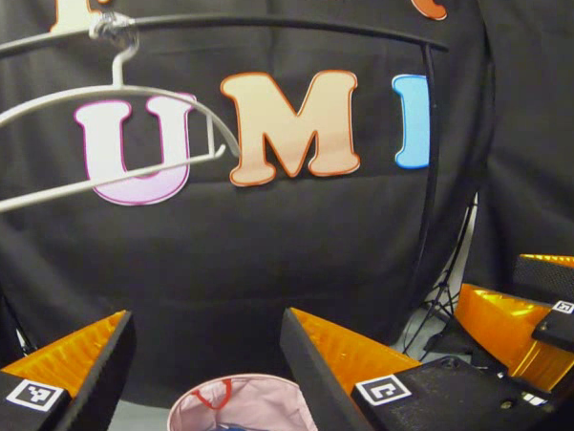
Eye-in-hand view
> What's the length of the vector from the spot at pixel (94, 239) to the spot at pixel (305, 163)?
A) 0.28 metres
B) 0.56 metres
B) 0.56 metres
> Along the camera's optical axis, how much farther is the spot at pixel (184, 284) than the spot at pixel (94, 239)?
A) 0.10 metres
B) 0.95 metres
C) 0.21 metres
D) 0.45 metres
A) 0.10 metres
> depth of the spot at pixel (416, 352)
A) 0.80 metres
B) 1.24 metres
B) 1.24 metres
> I want to know how far the spot at pixel (158, 369) is from the camera.
A) 0.80 metres
B) 1.64 metres
C) 0.39 metres
A) 0.80 metres
> Quick one: depth of the spot at pixel (270, 276)?
A) 0.45 metres
B) 0.80 metres
B) 0.80 metres
> How far is the spot at pixel (416, 352) located from the spot at pixel (270, 276)?
A) 3.04 metres
B) 0.99 metres
C) 1.74 metres
D) 5.31 metres
B) 0.99 metres
> distance camera the spot at pixel (21, 336)
A) 0.31 metres
B) 0.63 metres
B) 0.63 metres
